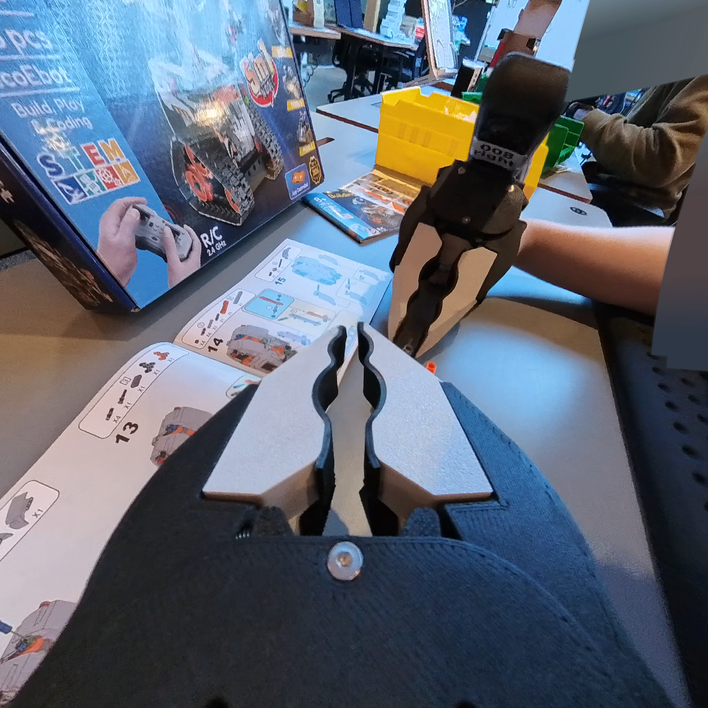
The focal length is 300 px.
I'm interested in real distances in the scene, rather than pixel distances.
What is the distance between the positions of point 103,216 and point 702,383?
0.487 metres

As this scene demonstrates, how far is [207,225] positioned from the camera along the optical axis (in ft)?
0.806

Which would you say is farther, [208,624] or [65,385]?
[65,385]

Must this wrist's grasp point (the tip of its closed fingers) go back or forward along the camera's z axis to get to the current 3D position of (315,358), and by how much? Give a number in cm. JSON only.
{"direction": "back", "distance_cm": 4.5}

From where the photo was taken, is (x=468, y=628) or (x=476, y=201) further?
(x=476, y=201)

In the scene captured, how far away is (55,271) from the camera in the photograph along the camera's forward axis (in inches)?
7.74

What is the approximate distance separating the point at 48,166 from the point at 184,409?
0.146 meters

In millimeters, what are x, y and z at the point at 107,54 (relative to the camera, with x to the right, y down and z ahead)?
(-145, -176, 174)

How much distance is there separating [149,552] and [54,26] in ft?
0.842

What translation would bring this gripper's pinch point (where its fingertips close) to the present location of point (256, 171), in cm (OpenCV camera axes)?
(-9.4, -16.3, 13.6)

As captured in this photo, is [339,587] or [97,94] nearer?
[339,587]

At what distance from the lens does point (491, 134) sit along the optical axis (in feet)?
0.634

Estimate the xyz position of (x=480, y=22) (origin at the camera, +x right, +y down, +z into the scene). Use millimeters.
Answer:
(2080, -5458, 4893)

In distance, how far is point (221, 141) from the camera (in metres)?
0.250

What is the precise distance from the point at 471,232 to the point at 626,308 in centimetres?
23.2

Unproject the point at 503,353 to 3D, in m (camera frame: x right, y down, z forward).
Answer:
(0.140, -0.001, 0.278)

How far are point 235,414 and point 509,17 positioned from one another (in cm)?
412.3

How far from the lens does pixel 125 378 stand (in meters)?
0.176

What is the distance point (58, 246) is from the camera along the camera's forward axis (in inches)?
6.85

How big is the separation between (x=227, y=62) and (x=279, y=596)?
1.179ft

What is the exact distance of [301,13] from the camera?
2305mm

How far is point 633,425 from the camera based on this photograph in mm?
237

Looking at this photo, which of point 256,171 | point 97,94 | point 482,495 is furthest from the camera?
point 256,171

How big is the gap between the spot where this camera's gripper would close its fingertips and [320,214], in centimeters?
30.1

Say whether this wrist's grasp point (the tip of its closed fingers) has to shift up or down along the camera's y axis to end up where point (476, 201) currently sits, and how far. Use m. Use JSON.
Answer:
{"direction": "up", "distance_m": 0.106}

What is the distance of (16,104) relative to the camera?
0.474 feet

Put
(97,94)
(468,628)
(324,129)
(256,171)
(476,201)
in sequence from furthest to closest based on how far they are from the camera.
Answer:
1. (324,129)
2. (256,171)
3. (476,201)
4. (97,94)
5. (468,628)
